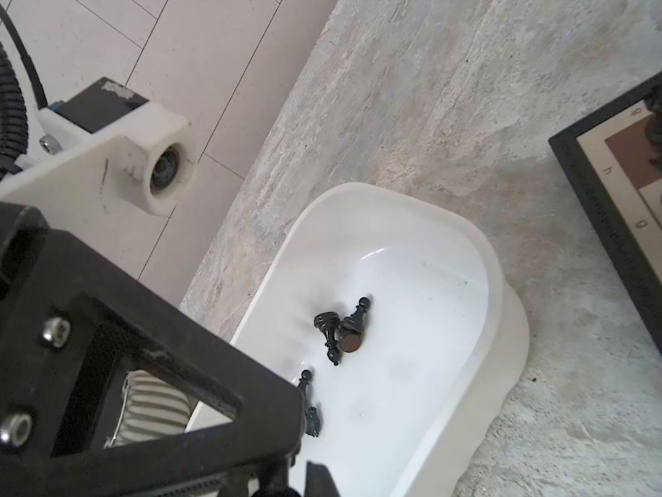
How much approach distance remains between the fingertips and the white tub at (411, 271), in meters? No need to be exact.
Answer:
0.19 m
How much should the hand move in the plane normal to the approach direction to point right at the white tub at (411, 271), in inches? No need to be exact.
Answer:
4 in right, 2 in down
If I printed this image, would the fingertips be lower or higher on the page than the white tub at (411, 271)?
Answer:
lower
